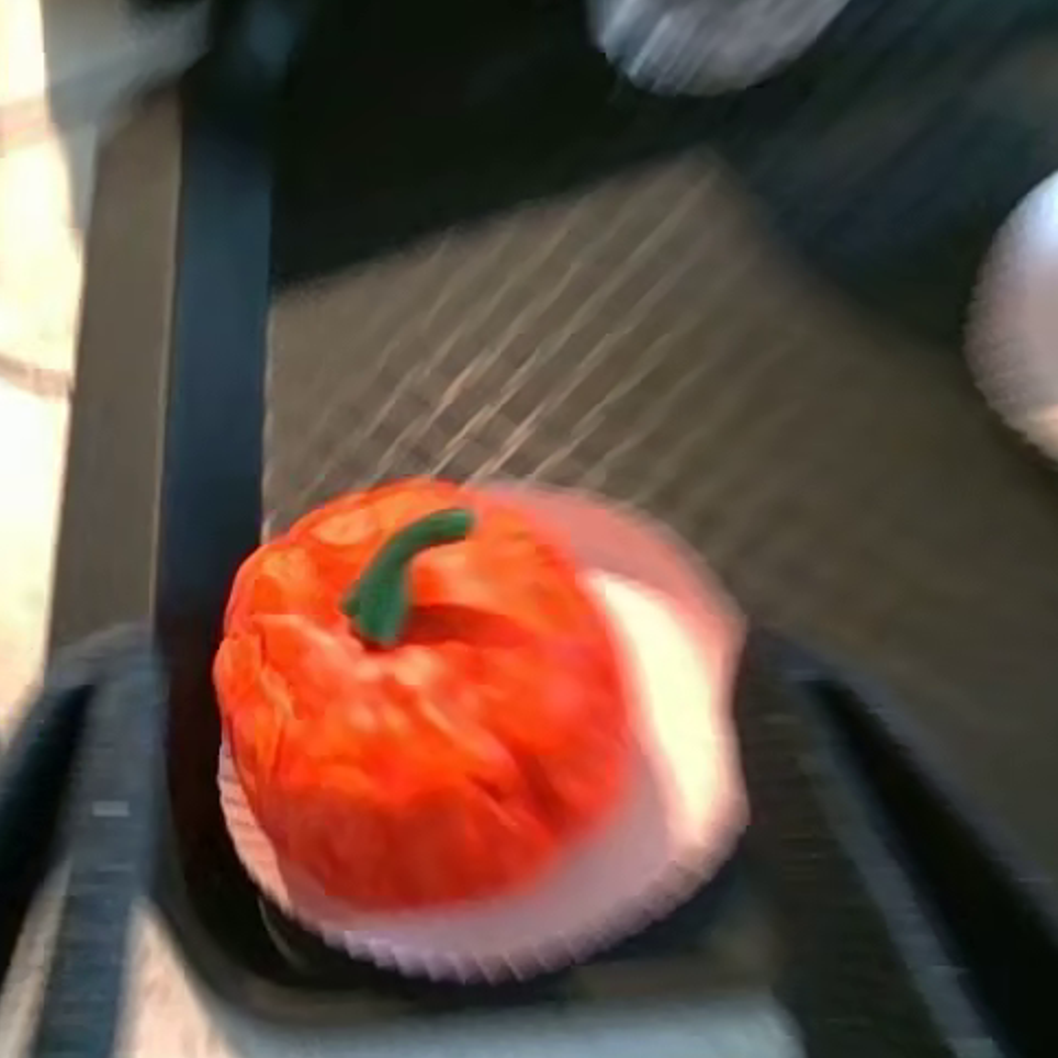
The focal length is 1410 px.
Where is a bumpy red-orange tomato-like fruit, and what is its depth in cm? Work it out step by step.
Position in the image: (418, 655)
Endpoints: (231, 748), (614, 641)
Apparent size = √((614 − 231)² + (748 − 641)²) = 398 px
Physical size ≈ 6.5 cm
Depth = focal length × physical size / apparent size = 1410 × 6.5 / 398 = 23.0 cm
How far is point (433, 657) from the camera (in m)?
0.22
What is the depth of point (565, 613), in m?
0.22
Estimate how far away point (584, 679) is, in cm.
22.1
